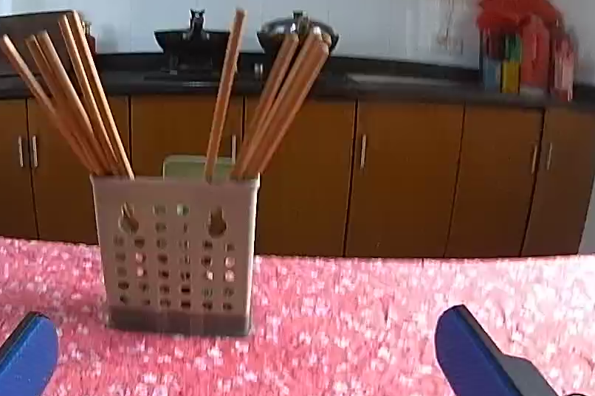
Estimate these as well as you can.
How far into the scene is the chopstick at <77, 147>, counting from the camera (millimeters)? Reply in plain English.
Approximately 324 mm.
To pick up the utensil holder at <176, 240>, how wide is it across (millimeters)? Reply in plain English.
About 125 mm.
Distance of the utensil holder at <176, 240> from the lens (millimeters)? Reply in plain English.
352 mm or so.
